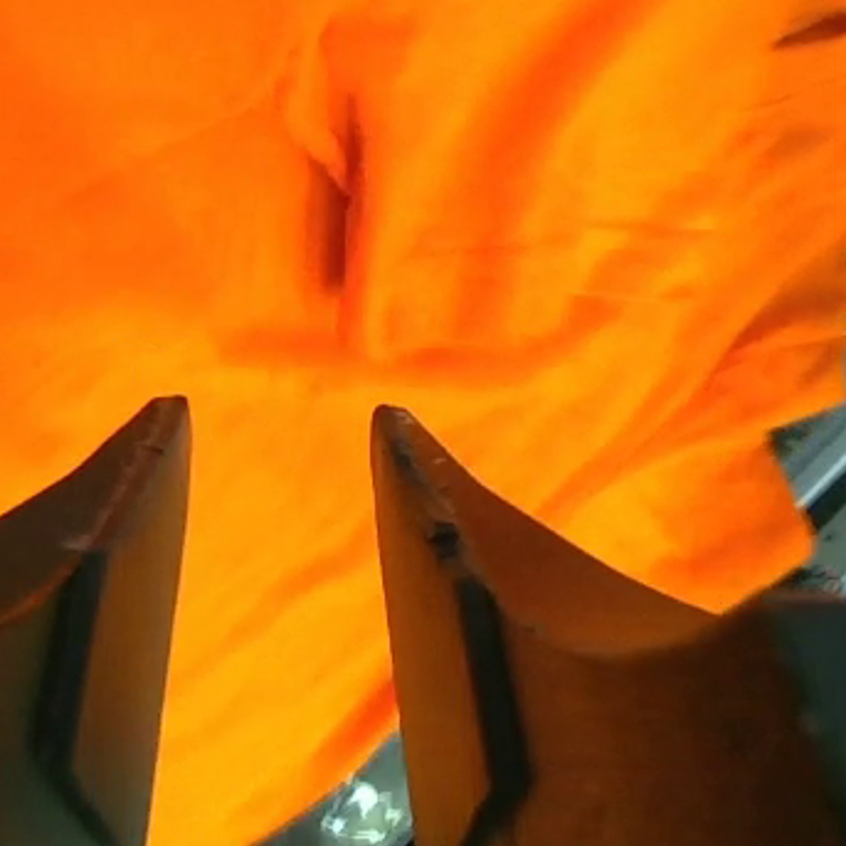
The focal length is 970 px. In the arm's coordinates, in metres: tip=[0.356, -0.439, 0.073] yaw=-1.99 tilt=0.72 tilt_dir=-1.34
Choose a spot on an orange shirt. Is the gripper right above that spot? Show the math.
Orange shirt: at (1, 72)
Spot straight below the gripper: (139, 308)
Error right in the image ≈ -0.022 m
Error up in the image ≈ 0.048 m
Image right, in the arm's axes = (cos(yaw), sin(yaw)) = (cos(-1.99), sin(-1.99)) = (-0.407, -0.913)
Image up, in the arm's axes = (-sin(yaw), cos(yaw)) = (0.913, -0.407)
Move = error right × image right + error up × image up = -0.022 × (-0.407, -0.913) + 0.048 × (0.913, -0.407) = (0.053, 0.001) m
New position = tip + move = (0.356, -0.439) + (0.053, 0.001) = (0.409, -0.438) m
Length of the move = √(0.053² + 0.001²) = 0.053 m
Lined up (within 0.02 m)? 0.053 ≥ 0.02, so no
